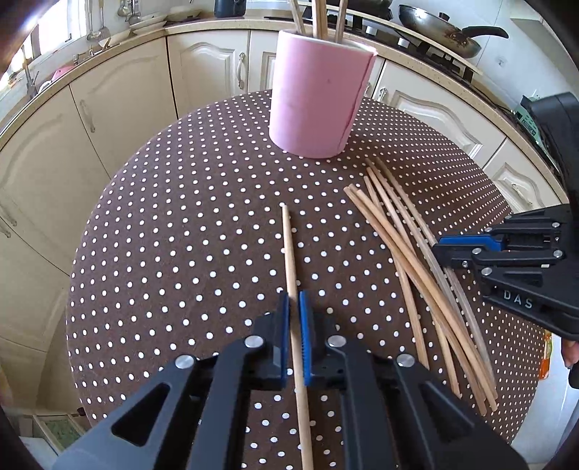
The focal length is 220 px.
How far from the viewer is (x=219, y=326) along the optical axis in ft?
0.373

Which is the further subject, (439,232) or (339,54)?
(439,232)

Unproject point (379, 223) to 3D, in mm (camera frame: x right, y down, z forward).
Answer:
(67, -13, 160)

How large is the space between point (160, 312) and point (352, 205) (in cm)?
15.6

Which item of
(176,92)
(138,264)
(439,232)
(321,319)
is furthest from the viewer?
(176,92)

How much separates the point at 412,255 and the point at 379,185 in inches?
2.87

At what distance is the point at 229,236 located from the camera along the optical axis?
0.142m

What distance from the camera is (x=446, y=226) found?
0.176m

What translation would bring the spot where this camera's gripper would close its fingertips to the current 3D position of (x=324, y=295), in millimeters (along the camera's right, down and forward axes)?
(21, -2, 1)

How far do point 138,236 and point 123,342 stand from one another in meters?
0.074

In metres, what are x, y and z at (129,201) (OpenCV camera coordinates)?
(-0.133, -0.033, 0.145)

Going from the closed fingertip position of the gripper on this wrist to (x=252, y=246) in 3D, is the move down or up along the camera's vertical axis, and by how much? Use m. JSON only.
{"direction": "up", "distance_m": 0.032}

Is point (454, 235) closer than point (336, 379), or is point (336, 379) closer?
point (336, 379)

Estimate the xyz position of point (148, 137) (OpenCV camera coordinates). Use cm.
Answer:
(-61.2, -44.4, 73.0)

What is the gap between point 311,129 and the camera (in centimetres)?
16.6

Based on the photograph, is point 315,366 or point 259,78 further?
point 259,78

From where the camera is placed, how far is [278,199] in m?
0.163

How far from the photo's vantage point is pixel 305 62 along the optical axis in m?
0.117

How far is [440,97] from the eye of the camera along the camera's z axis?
383 millimetres

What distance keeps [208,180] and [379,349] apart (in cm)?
17.2

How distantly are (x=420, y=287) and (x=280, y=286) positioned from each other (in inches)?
3.85

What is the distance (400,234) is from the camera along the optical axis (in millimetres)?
161

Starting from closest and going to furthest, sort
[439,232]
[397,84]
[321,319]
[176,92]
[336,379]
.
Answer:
[336,379] < [321,319] < [439,232] < [397,84] < [176,92]

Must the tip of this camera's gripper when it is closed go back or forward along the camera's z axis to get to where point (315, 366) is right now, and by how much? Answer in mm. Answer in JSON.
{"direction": "back", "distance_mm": 63}

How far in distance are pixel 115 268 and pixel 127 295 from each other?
0.077ft

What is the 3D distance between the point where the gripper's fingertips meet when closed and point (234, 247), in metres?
0.049

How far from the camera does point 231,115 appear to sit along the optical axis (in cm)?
21.7
